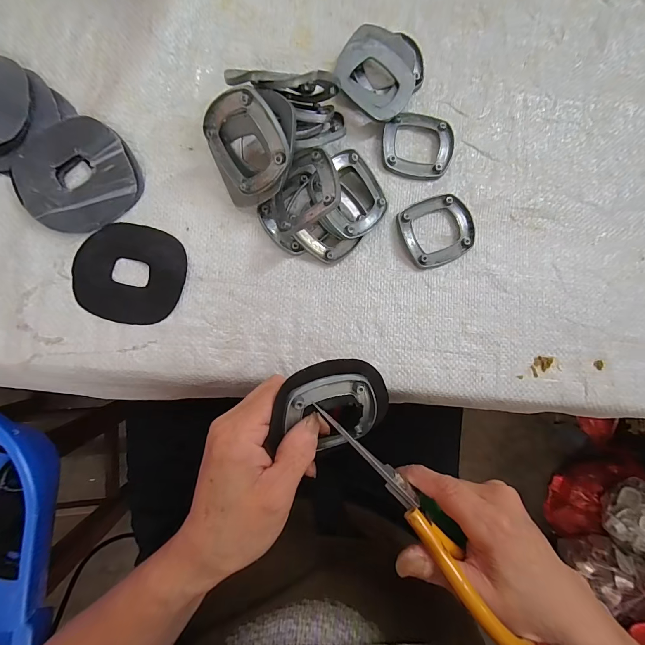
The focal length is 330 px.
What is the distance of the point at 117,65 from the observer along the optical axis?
0.265m

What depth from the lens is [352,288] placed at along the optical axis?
270 millimetres

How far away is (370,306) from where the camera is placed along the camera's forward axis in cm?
27.0

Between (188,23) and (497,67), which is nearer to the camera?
(188,23)

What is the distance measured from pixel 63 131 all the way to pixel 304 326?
240 mm

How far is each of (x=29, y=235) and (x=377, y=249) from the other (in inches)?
10.71

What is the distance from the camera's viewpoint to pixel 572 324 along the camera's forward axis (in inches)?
11.07

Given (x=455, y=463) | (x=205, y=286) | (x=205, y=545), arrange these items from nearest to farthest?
(x=205, y=545)
(x=205, y=286)
(x=455, y=463)

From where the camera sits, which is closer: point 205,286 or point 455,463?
point 205,286

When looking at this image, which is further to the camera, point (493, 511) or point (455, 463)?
point (455, 463)

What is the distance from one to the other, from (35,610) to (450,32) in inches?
27.04

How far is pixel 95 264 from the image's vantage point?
252mm

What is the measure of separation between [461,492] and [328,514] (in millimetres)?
169

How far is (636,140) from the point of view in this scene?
304 millimetres

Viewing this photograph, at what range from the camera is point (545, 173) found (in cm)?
29.3

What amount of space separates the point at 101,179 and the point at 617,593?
1286mm

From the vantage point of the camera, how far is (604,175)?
29.6 cm

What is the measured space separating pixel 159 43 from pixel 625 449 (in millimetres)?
1333

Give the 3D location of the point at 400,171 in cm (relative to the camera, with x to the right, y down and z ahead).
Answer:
(6.7, -12.9, 27.8)

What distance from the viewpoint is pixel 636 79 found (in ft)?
1.016

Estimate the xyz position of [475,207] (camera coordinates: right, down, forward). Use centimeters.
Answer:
(13.3, -10.0, 28.4)

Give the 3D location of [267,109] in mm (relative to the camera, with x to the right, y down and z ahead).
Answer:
(-36, -139, 213)

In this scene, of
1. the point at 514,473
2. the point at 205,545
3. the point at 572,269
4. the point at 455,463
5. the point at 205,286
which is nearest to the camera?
the point at 205,545
